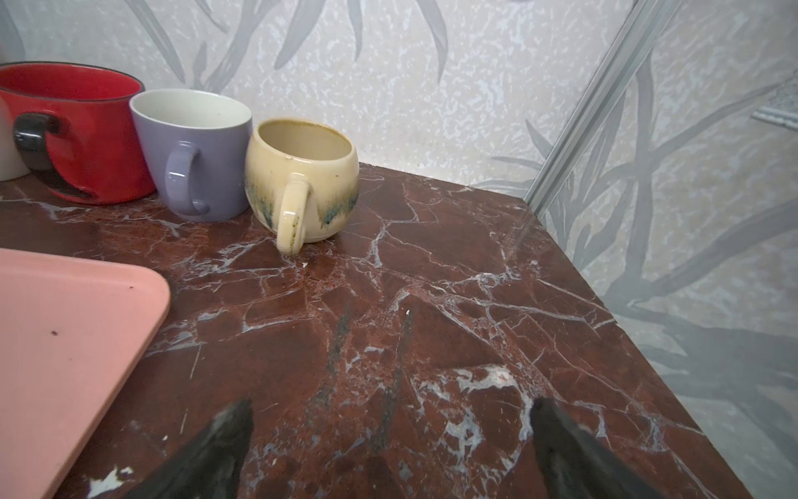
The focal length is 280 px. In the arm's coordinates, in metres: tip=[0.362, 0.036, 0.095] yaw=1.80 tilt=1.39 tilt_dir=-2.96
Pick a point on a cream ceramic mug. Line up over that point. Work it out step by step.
Cream ceramic mug: at (303, 167)
Going straight down, the gripper lands at: (347, 497)
Error right in the image ≈ -0.064 m
Error up in the image ≈ 0.165 m
Image right, in the arm's axes = (cos(yaw), sin(yaw)) = (cos(1.80), sin(1.80)) = (-0.227, 0.974)
Image up, in the arm's axes = (-sin(yaw), cos(yaw)) = (-0.974, -0.227)
Move = error right × image right + error up × image up = -0.064 × (-0.227, 0.974) + 0.165 × (-0.974, -0.227) = (-0.146, -0.100) m
Target = tip + move = (0.362, 0.036) + (-0.146, -0.100) = (0.216, -0.064) m
Length of the move = √((-0.146)² + (-0.100)²) = 0.177 m
Lined up to begin with (within 0.02 m)? 0.177 ≥ 0.02, so no
